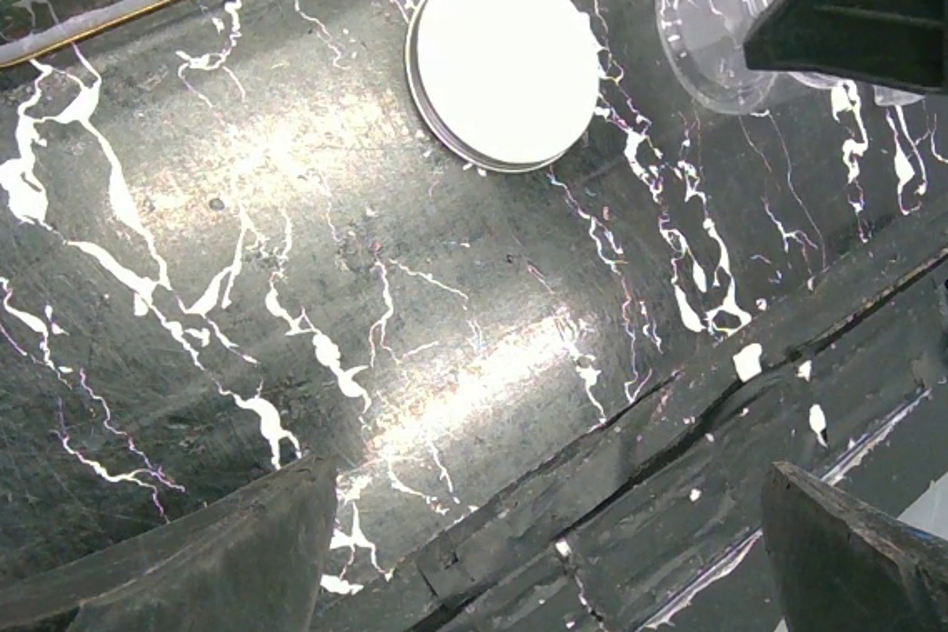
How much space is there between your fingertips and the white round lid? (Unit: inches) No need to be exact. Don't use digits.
Nine inches
